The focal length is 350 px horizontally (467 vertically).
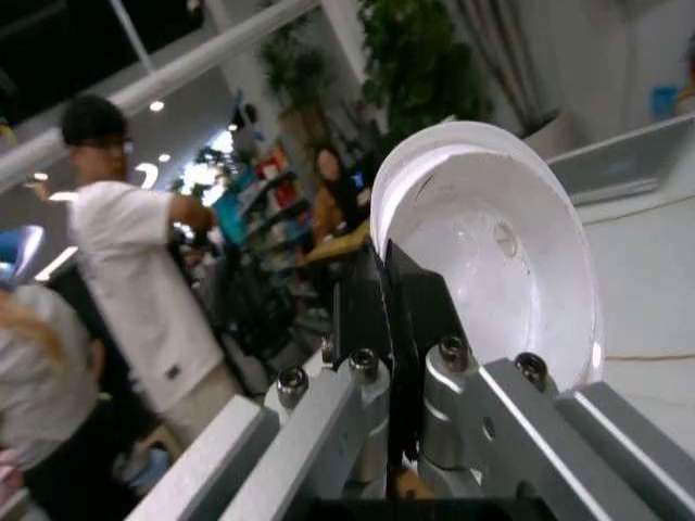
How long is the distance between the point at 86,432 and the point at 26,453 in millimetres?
184

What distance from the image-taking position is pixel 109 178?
1199mm

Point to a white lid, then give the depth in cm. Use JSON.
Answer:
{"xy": [489, 240], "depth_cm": 16.6}

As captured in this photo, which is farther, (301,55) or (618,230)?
(301,55)

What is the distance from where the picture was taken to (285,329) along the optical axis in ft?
10.249

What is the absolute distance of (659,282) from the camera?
0.447 meters

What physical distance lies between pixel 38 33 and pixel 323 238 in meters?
3.167

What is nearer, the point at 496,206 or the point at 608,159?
the point at 496,206

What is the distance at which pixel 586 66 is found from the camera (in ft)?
7.495

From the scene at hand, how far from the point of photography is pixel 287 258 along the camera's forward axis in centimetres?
361.2

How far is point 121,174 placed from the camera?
1.230 metres

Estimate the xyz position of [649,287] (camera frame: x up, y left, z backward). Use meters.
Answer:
(-0.020, -0.404, -0.450)

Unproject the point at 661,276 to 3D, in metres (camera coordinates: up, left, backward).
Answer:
(-0.009, -0.421, -0.452)

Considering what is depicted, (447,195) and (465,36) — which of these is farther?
(465,36)

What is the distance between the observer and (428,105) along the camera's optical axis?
2.792m

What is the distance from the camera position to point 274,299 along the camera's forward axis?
3.398m

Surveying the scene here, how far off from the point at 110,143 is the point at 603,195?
1.421 metres

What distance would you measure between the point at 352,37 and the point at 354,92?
0.407 metres
